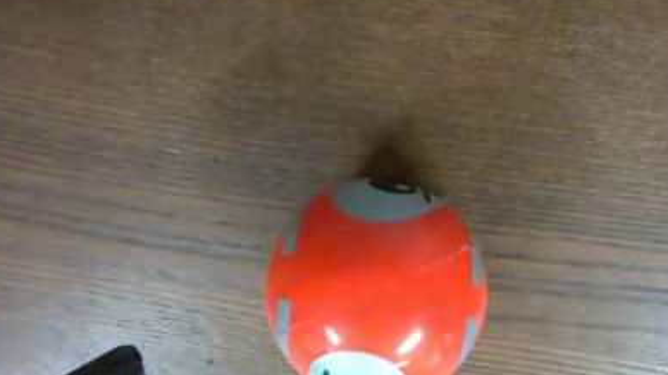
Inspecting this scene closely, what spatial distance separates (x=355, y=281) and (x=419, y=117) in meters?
0.067

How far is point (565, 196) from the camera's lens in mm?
167

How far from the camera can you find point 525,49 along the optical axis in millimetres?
162

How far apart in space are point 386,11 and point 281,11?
0.108 ft

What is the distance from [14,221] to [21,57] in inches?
2.21

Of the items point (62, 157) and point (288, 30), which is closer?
point (288, 30)

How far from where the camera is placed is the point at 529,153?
0.167 m

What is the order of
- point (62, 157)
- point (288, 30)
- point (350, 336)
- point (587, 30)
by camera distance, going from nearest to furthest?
1. point (350, 336)
2. point (587, 30)
3. point (288, 30)
4. point (62, 157)

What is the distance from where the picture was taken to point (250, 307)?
0.198m

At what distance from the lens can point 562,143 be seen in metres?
0.165

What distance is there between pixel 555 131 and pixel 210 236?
4.64 inches

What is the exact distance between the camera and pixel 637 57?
0.155m

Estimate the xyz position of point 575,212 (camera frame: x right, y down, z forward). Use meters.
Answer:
(0.076, 0.008, 0.167)

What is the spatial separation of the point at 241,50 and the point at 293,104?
2.3 cm

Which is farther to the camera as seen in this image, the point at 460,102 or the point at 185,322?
the point at 185,322

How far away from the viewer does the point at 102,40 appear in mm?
192

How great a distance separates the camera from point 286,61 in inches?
7.07

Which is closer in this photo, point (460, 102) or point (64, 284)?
point (460, 102)

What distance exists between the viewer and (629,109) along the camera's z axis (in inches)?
6.22

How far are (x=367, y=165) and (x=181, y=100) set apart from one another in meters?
0.064

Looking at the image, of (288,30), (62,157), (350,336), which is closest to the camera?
(350,336)

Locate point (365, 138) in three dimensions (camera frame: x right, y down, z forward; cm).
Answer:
(1.1, -1.6, 17.8)

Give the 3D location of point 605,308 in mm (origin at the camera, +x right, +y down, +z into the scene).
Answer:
(88, 40, 171)
